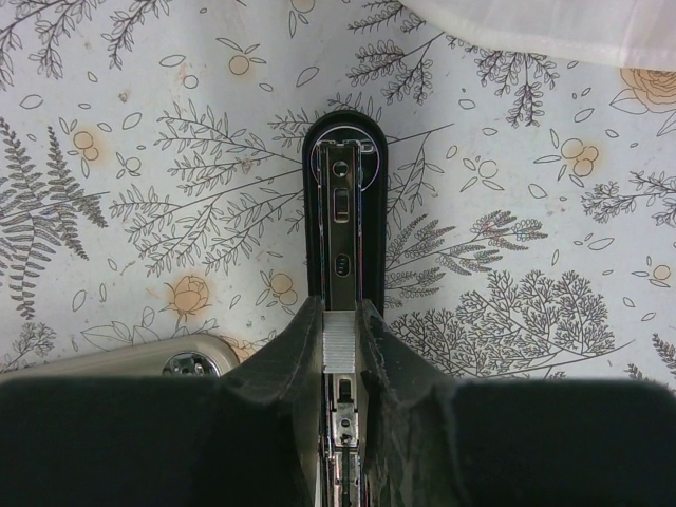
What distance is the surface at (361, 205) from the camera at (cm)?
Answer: approx. 16.6 cm
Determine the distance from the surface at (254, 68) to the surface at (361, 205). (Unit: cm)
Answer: approx. 7.5 cm
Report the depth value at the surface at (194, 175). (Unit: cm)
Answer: approx. 18.5 cm
